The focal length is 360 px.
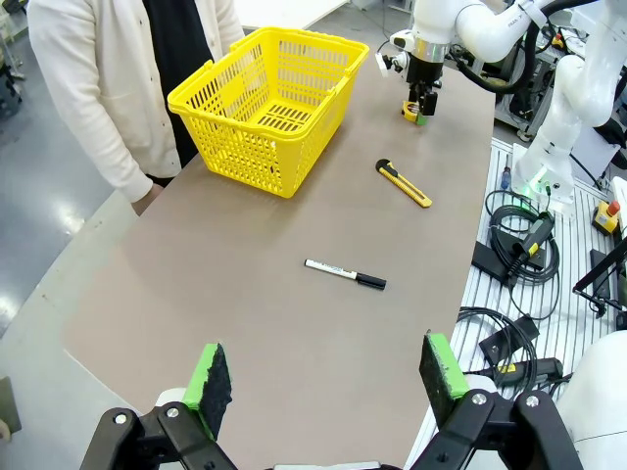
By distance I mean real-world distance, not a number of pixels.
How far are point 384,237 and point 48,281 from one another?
1.780 metres

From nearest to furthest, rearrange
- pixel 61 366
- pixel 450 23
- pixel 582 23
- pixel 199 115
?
pixel 199 115 < pixel 450 23 < pixel 61 366 < pixel 582 23

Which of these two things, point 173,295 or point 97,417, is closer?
point 173,295

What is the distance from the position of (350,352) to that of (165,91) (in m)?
0.637

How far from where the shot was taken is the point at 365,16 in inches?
132.92

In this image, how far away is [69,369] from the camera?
1277 mm

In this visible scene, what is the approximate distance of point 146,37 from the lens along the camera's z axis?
0.550 meters

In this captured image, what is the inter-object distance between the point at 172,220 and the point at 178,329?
0.214 meters

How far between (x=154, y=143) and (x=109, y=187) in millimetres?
1429

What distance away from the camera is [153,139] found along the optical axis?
0.713 meters

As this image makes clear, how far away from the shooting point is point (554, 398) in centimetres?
55.8

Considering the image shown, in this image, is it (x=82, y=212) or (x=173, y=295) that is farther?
(x=82, y=212)

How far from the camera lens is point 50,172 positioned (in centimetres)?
193.4

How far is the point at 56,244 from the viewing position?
1.634 metres

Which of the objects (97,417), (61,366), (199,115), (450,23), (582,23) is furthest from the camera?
(582,23)

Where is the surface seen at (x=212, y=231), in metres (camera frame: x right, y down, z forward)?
(-0.178, -0.013, 0.616)

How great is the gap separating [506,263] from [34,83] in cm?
423.3

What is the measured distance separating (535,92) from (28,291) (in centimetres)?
360.5

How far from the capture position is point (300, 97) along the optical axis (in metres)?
0.794

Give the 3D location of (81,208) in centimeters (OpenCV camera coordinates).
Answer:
(-135.5, -18.3, 178.0)

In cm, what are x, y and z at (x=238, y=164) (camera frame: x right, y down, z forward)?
(-13.1, -13.5, 61.7)

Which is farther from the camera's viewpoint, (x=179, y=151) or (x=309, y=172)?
(x=179, y=151)

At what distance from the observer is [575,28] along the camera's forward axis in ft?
5.112
